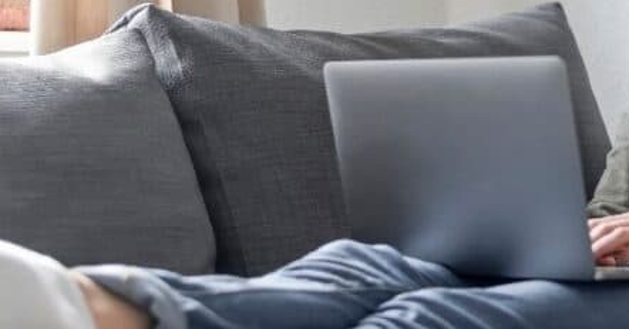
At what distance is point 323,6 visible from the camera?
10.4 feet

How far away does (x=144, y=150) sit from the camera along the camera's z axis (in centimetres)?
192

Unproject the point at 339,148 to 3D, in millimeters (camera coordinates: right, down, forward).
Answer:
(24, -15, 1691)

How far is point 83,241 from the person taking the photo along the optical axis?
1821 millimetres

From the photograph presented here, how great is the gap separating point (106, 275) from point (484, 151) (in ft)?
1.44

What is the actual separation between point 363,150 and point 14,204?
37cm

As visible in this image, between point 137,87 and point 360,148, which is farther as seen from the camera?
point 137,87

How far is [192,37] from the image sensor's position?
2050 mm

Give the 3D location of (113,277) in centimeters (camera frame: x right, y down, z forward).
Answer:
(-15, 8, 132)

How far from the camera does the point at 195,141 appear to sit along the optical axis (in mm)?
2023

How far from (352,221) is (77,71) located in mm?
433

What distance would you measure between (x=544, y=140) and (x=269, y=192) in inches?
19.1

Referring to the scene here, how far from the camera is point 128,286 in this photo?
1.33 metres

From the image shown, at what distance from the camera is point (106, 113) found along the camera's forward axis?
193 cm

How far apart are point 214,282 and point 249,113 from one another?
60 centimetres

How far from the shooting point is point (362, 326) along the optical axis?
1529mm

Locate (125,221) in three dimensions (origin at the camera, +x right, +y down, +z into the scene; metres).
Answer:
(-0.20, 0.06, 1.86)

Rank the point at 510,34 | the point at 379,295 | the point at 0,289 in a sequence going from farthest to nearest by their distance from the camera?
the point at 510,34 > the point at 379,295 > the point at 0,289

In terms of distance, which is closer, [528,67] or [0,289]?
[0,289]

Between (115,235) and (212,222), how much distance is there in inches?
7.0

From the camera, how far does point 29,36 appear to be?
2.80m

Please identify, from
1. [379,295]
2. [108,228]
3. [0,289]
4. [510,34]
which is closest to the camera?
[0,289]

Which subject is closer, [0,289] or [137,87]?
[0,289]
